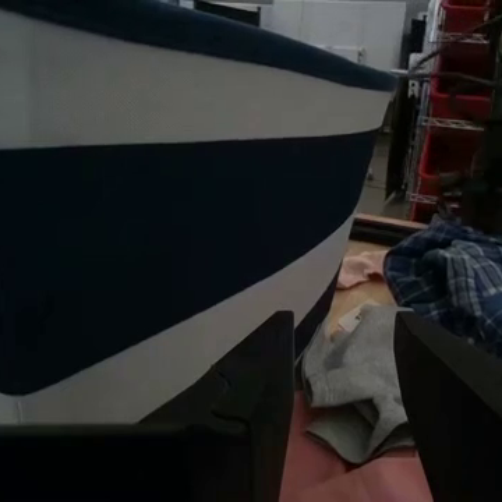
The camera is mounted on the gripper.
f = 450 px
Q1. If I poke the navy white-striped bin at pixel column 117, row 144 on its left side, will it slide toward the centre of the photo?
A1. Yes.

Q2. Of the two sideways gaps around the navy white-striped bin at pixel column 117, row 144, is the gap to the left border the larger one?
A2. No.

